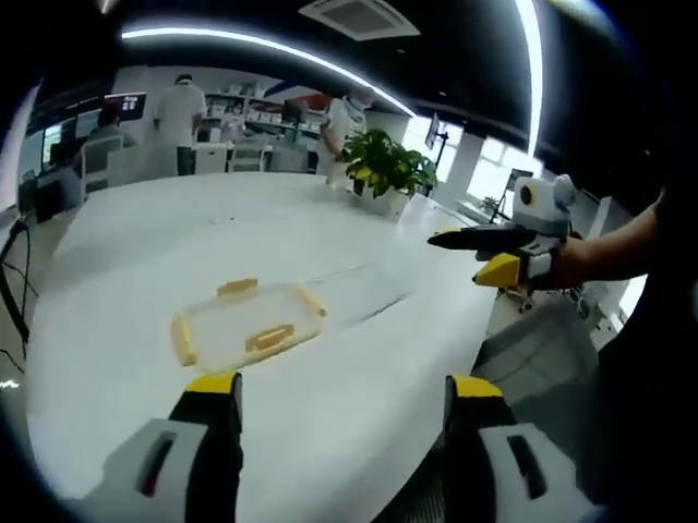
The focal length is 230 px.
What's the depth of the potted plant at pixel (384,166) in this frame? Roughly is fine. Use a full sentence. The potted plant at pixel (384,166) appears at a camera distance of 77 centimeters.
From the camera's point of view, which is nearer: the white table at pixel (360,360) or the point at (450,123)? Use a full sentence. Comparing the white table at pixel (360,360) with the point at (450,123), the nearer to the camera is the white table at pixel (360,360).
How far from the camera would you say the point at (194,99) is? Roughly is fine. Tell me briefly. The depth of the point at (194,99) is 149 centimeters.
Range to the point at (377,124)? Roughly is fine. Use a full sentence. Measured from the camera, the point at (377,124) is 554 centimeters away.
